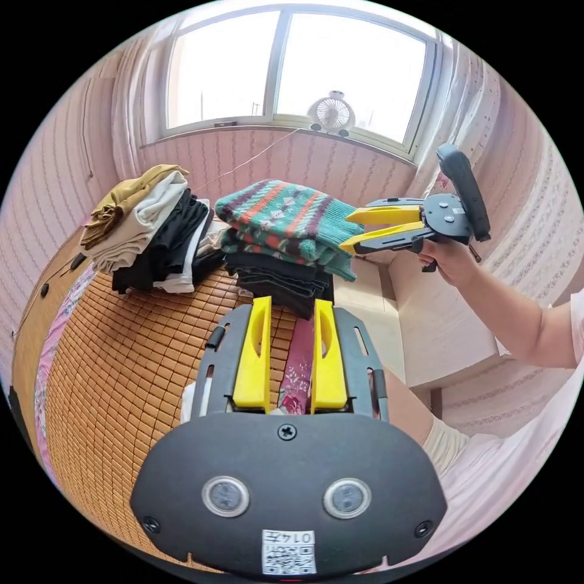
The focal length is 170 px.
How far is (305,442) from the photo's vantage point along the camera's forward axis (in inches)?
1.64

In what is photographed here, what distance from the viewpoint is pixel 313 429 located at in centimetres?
4.5

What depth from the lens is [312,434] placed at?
4.4 cm

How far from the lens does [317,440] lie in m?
0.042

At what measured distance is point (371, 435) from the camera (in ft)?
0.138

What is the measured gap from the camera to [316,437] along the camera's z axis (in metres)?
0.043

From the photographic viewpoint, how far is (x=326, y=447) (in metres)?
0.040

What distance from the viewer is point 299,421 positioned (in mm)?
48

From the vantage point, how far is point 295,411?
349mm

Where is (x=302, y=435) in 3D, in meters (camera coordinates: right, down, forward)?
(0.003, 0.043, 0.044)

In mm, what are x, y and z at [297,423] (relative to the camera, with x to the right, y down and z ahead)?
(1, 41, 47)

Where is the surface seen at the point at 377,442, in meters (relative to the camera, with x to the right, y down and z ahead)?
(0.027, 0.047, 0.040)
